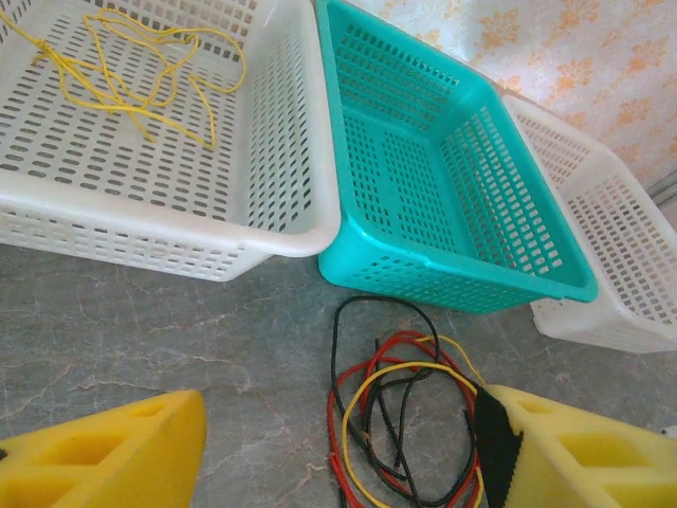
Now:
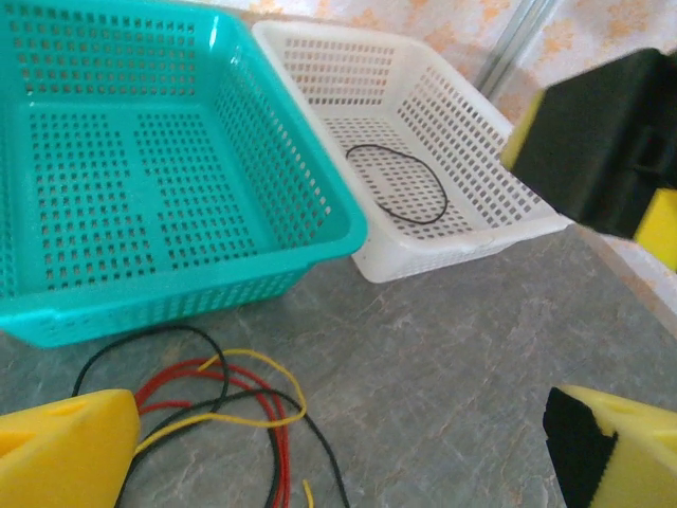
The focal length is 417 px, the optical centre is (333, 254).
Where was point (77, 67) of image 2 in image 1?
[364, 81]
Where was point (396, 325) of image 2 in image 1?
[558, 377]
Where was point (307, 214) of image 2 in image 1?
[528, 259]
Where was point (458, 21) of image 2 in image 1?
[646, 146]
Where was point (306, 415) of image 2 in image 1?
hidden
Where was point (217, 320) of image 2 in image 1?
[434, 314]
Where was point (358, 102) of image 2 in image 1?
hidden
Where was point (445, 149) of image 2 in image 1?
[610, 249]
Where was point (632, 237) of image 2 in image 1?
moved
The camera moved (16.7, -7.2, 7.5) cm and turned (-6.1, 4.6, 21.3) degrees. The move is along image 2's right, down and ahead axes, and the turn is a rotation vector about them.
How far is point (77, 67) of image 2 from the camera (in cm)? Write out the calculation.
Same point in image 1: (364, 81)
Lens distortion: small
With the camera's turn undone = (364, 81) rotated by (6.1, -4.6, -21.3) degrees = (255, 33)
Parallax in x = 255 - 77 = 178 px
Pixels from centre = 255 - 333 = -78 px
Depth = (focal length × move right - pixels from centre × move ahead) / parallax = (417 × 16.7 - (-78) × 7.5) / 178 = (6963.9 - (-585)) / 178 = 7548.9 / 178 = 42.4 cm
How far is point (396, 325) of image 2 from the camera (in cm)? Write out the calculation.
Same point in image 1: (558, 377)
Lens distortion: small
With the camera's turn undone = (558, 377) rotated by (6.1, -4.6, -21.3) degrees = (534, 249)
Parallax in x = 534 - 396 = 138 px
Pixels from centre = 534 - 333 = 201 px
Depth = (focal length × move right - pixels from centre × move ahead) / parallax = (417 × 16.7 - 201 × 7.5) / 138 = (6963.9 - 1507.5) / 138 = 5456.4 / 138 = 39.5 cm
